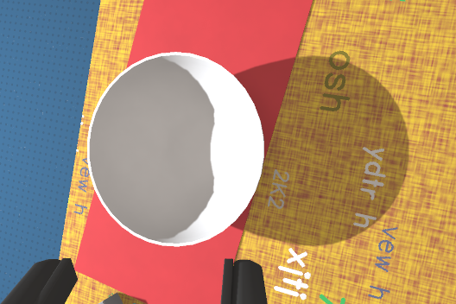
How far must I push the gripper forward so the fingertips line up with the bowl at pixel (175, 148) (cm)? Approximately 31.1cm.
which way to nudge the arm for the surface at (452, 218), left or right Right for the surface at (452, 218).
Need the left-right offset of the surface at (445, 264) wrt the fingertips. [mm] 226mm right, roughly.
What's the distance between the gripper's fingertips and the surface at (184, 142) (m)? The fingertips are 0.337m from the surface at (184, 142).
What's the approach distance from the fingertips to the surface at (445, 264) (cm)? I'd say 19.3cm.
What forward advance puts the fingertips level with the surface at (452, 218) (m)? About 0.214m along the axis.
